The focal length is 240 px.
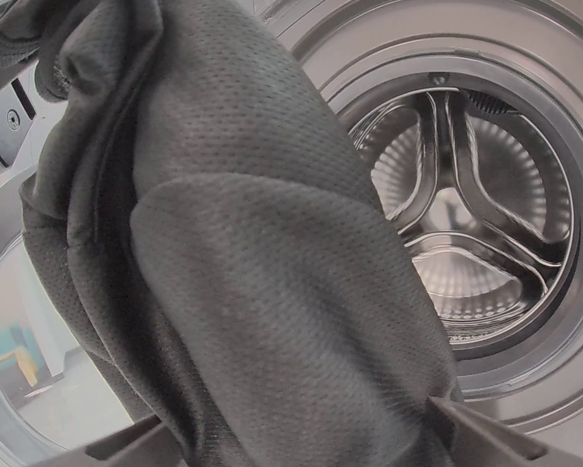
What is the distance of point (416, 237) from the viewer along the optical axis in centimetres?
46.0

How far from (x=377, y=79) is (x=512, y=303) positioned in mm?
458

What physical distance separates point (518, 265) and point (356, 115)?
1.317 ft

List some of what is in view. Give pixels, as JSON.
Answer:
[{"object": "hanging cloth", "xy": [254, 291]}]

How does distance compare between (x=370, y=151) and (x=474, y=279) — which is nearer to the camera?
(x=474, y=279)

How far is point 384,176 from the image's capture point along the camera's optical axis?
50.2 centimetres

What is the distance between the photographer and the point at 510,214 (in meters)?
0.340

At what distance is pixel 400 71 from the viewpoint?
7.00 inches

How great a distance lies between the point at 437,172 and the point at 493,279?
0.760ft

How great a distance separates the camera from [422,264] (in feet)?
1.534

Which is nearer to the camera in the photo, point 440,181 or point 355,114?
point 355,114

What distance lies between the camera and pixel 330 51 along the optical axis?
0.218 m

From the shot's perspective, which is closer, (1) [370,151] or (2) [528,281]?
(2) [528,281]

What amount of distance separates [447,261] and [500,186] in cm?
17.7

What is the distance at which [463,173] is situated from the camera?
381 millimetres

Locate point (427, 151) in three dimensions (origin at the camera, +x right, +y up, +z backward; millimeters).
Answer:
(257, 167, -426)

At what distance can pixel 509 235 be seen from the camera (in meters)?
0.345

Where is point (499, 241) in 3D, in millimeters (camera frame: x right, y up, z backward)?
(377, 0, -357)
